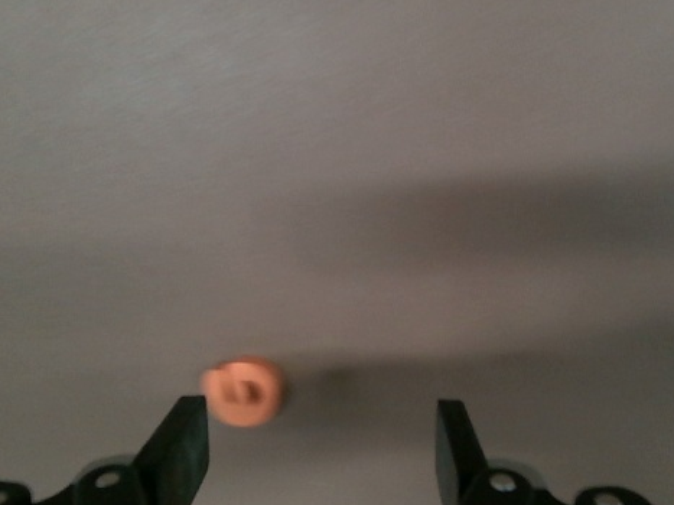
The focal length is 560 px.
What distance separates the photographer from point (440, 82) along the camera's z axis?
0.607 feet

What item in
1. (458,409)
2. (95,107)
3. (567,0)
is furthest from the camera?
(95,107)

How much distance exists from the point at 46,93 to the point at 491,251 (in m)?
0.169

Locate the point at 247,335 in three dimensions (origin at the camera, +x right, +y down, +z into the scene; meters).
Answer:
(-0.033, 0.031, 0.212)

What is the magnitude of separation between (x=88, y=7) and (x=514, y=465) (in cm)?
22.6

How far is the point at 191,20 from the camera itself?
19.0cm

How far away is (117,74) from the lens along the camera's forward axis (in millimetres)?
197

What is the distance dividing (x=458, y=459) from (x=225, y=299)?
11.3 cm

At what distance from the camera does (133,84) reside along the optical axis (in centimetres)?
19.7

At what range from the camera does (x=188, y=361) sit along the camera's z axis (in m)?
0.217

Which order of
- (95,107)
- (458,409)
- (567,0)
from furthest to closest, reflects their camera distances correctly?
(95,107) → (567,0) → (458,409)

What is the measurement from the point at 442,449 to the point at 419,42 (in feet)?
0.417

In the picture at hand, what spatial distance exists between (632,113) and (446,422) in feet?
0.397

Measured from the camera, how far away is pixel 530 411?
0.675ft

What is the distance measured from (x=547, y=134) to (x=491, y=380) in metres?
0.090

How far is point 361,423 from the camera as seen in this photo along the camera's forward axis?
0.214 m

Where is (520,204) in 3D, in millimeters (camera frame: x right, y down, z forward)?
(64, -17, 190)

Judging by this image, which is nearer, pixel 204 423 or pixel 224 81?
pixel 204 423

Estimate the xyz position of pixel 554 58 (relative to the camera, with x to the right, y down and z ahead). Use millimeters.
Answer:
(73, -65, 179)

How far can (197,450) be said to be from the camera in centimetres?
15.3

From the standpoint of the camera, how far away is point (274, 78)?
191 mm

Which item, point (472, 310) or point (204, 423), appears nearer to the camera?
point (204, 423)
